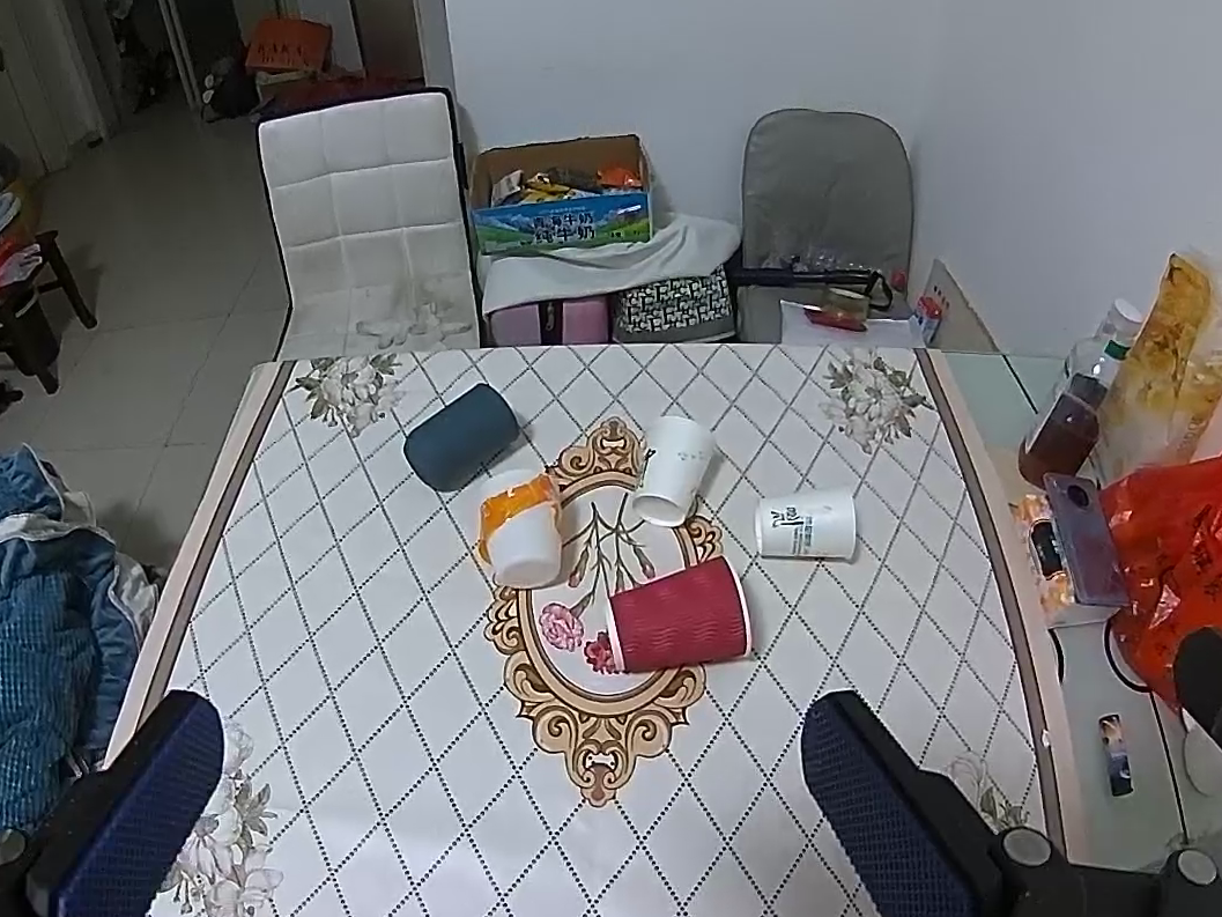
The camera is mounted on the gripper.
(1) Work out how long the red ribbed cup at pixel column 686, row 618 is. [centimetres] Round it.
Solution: 11
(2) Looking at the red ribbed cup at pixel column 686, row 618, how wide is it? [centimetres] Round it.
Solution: 7
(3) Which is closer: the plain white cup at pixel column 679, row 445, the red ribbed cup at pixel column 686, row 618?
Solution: red ribbed cup
